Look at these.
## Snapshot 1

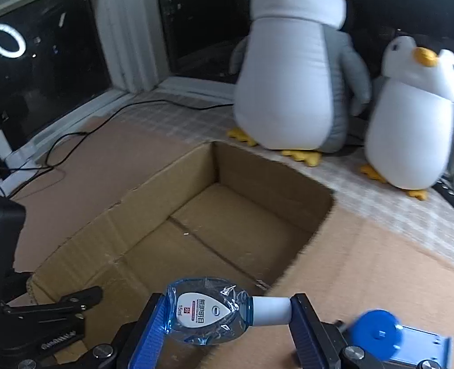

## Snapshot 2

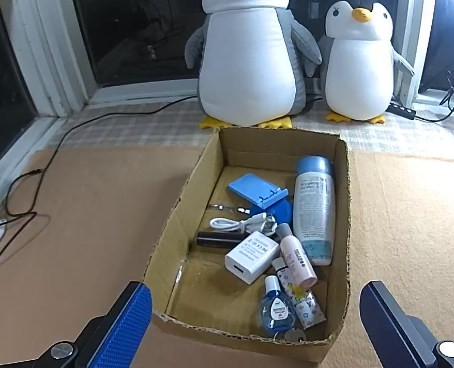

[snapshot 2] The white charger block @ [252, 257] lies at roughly 12 in from the camera.
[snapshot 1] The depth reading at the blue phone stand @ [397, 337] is 7 in.
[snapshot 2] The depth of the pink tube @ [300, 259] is 11 in.
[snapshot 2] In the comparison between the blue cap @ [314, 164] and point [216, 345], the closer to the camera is point [216, 345].
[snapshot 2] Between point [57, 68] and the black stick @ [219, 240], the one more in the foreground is the black stick @ [219, 240].
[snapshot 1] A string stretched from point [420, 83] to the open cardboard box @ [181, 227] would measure 13 in.
